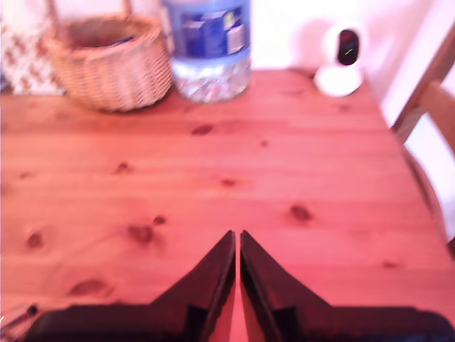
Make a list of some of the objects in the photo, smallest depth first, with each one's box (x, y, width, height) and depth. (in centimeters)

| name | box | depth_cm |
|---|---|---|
| wicker basket | [45, 0, 127, 111] | 52.0 |
| white security camera | [314, 21, 54, 76] | 53.9 |
| large plastic water bottle | [163, 0, 88, 103] | 54.1 |
| wooden chair | [392, 24, 63, 235] | 58.3 |
| white floral box | [1, 24, 64, 71] | 61.2 |

